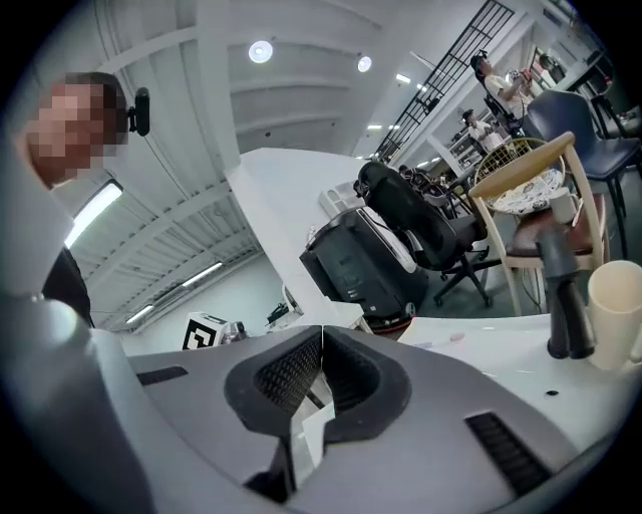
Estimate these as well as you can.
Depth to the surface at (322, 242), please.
roughly 1327 mm
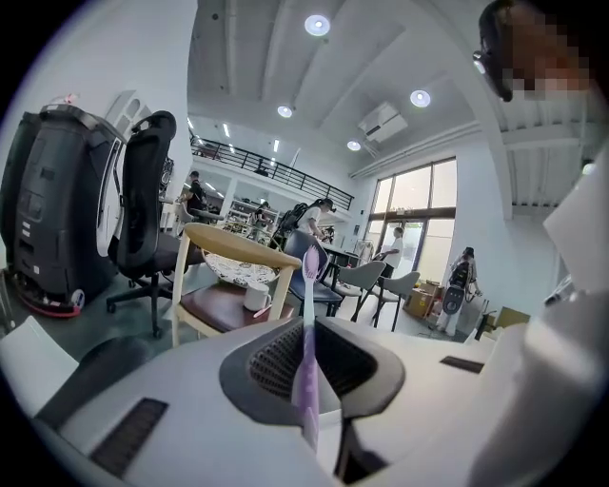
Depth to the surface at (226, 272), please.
roughly 677 mm
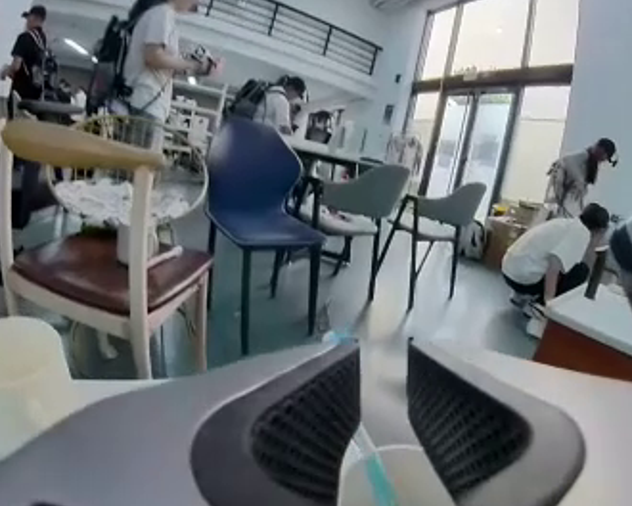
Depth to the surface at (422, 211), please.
roughly 1529 mm
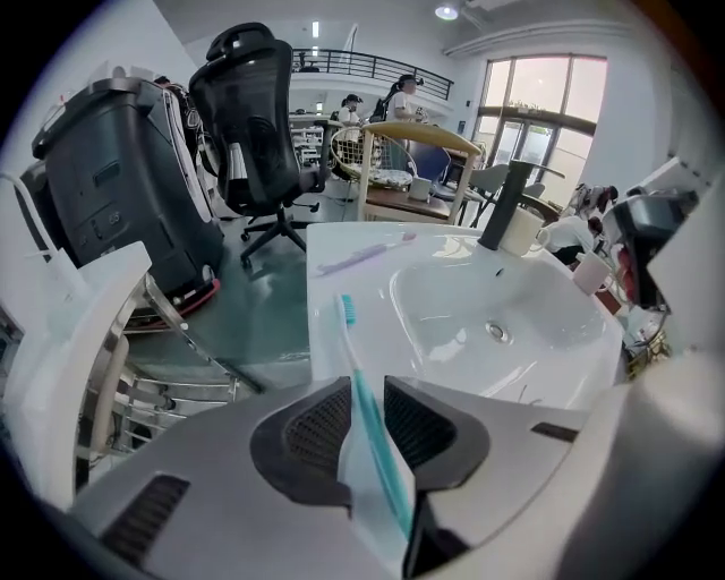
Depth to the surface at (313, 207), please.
roughly 875 mm
